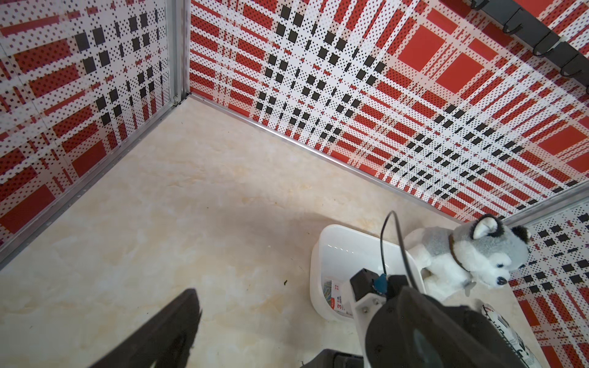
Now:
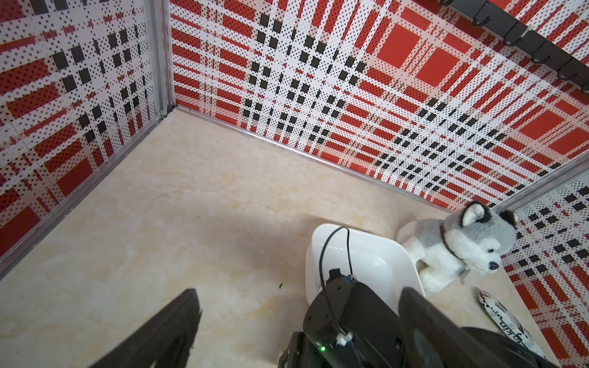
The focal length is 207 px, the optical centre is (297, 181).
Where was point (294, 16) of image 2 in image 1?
[316, 10]
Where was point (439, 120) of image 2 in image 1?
[455, 127]
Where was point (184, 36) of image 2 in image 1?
[203, 23]
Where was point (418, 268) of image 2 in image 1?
[423, 275]
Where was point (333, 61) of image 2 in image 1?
[352, 59]
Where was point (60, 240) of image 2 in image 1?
[74, 221]
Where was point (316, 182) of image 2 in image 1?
[325, 180]
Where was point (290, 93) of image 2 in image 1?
[305, 89]
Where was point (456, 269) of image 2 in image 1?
[461, 281]
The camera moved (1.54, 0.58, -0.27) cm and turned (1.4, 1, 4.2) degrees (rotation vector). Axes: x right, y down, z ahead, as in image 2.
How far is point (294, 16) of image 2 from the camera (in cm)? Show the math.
In image 1: (316, 10)
Lens distortion: small, but non-square pixels can throw off triangulation
Depth ≈ 45.7 cm
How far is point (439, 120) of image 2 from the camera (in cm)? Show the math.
In image 1: (455, 127)
Lens distortion: small
Corrected for the turn = (455, 127) rotated by (-1.4, -1, -4.2) degrees = (444, 122)
Shift in x = 444 - 439 = 5 px, too small to triangulate
Depth ≈ 60.4 cm
